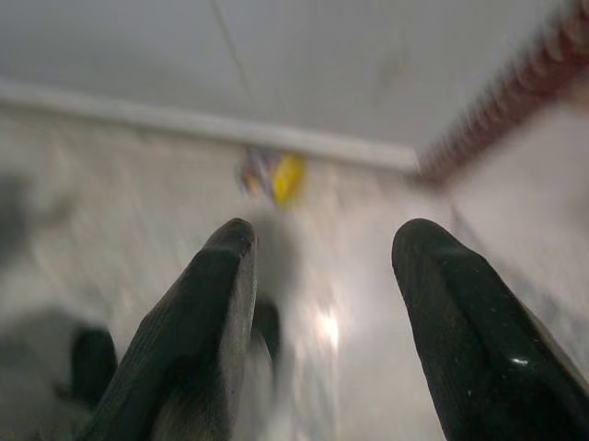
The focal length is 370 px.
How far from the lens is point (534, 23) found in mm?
262

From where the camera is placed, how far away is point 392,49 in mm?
316

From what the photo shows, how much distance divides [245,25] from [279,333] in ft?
1.479

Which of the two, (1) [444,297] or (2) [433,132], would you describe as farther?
(2) [433,132]

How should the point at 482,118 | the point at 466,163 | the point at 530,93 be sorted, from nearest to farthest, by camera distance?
the point at 530,93 < the point at 482,118 < the point at 466,163

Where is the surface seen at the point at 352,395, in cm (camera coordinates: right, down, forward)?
(9.0, 28.5, 59.0)

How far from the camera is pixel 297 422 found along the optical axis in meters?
0.582

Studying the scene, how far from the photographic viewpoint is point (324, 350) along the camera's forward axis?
599mm

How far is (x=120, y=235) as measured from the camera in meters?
0.637

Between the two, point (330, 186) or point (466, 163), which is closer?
point (466, 163)

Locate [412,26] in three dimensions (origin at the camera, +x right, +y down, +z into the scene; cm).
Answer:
(9.1, -14.7, 28.8)

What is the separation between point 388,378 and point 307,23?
20.79 inches

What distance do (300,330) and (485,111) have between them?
414mm

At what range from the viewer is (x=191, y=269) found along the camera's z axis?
0.071 metres

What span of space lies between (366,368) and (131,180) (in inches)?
20.00

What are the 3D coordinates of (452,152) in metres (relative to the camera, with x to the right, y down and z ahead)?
(0.190, -0.078, 0.450)

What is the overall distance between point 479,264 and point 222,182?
58.7cm

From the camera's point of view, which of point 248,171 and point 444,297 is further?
point 248,171

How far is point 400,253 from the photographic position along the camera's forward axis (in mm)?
97

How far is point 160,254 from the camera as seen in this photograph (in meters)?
0.629

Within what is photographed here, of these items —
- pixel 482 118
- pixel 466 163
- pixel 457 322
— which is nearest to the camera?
pixel 457 322

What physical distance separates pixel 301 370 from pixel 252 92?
427 mm

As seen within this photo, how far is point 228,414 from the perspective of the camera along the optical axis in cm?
6.6
